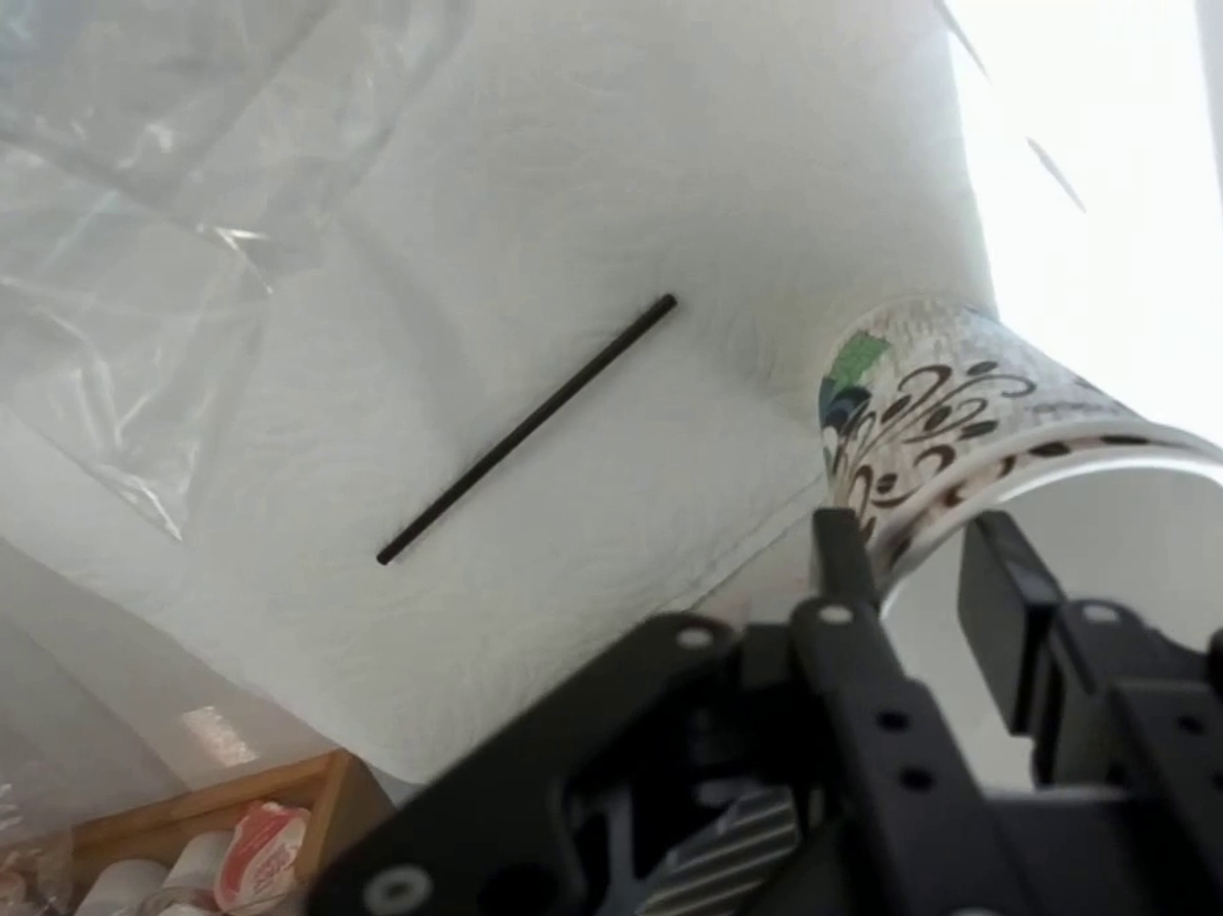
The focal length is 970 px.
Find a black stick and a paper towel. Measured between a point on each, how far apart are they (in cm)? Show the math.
Black stick: at (661, 307), depth ~ 26.6 cm
Paper towel: at (691, 149), depth ~ 24.6 cm
Difference in the image plane ~ 3.8 cm
Depth difference = 26.6 - 24.6 = 2.0 cm
Straight-line distance = sqrt(difference in the image plane**2 + depth difference**2) = sqrt(3.8**2 + 2.0**2) = 4.3 cm
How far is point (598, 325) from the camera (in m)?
0.27
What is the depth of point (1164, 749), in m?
0.09
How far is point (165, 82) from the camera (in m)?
0.22
